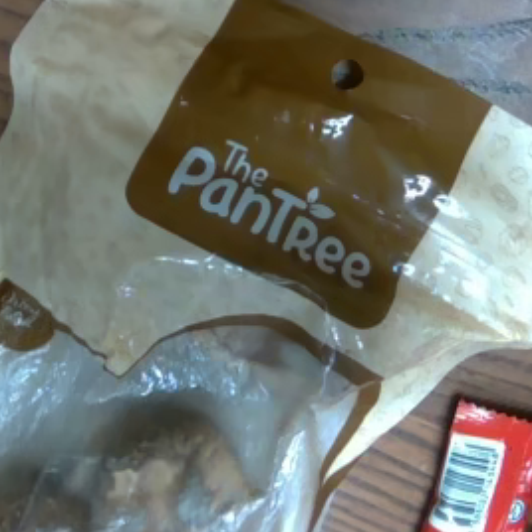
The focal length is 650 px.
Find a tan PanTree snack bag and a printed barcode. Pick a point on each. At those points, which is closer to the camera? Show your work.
Tan PanTree snack bag: pixel (284, 229), depth ≈ 15.4 cm
Printed barcode: pixel (473, 459), depth ≈ 18.9 cm
Comparison: 15.4 < 18.9
Closer to the camera: tan PanTree snack bag
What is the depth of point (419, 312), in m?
0.156
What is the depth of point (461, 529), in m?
0.194
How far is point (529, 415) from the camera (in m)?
0.194
